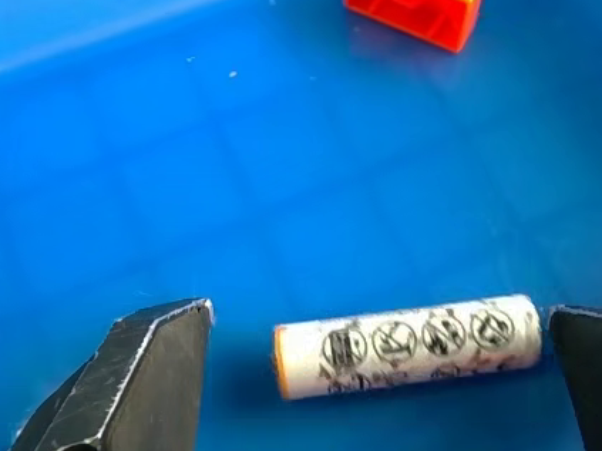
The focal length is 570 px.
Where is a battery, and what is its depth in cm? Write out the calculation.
Position in the image: (406, 346)
Endpoints: (275, 363), (541, 329)
Size in pixels = sqrt((541 - 275)**2 + (363 - 329)**2) = 268 px
Actual size ~ 4.9 cm
Depth = focal length * actual size / size in pixels = 570 * 4.9 / 268 = 10.4 cm
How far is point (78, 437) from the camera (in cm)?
6.0
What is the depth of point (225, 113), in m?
0.133
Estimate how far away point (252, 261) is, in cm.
12.1
